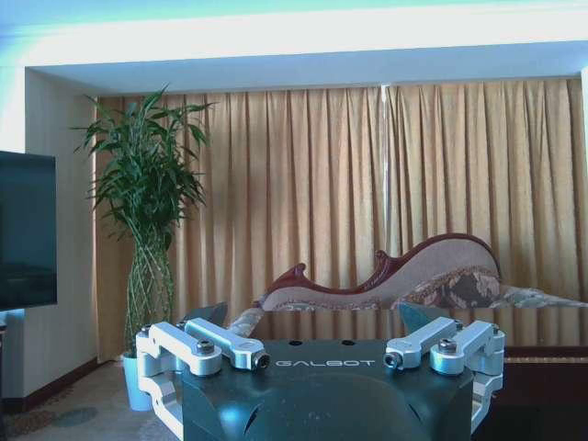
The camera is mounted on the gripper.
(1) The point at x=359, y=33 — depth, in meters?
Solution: 2.297 meters.
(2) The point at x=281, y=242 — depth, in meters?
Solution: 3.101 meters.
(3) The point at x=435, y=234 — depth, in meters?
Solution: 3.038 meters.
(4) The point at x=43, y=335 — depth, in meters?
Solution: 2.517 meters.
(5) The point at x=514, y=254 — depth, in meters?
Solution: 3.035 meters.
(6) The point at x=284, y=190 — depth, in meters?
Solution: 3.111 meters.
